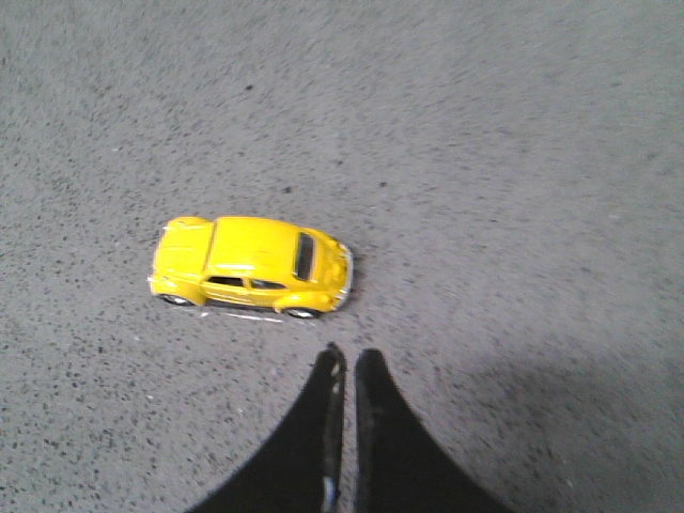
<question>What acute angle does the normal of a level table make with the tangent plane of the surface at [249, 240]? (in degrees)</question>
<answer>89</answer>
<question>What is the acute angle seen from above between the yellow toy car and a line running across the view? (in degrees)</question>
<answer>8</answer>
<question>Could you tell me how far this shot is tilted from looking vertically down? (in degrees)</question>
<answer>27</answer>
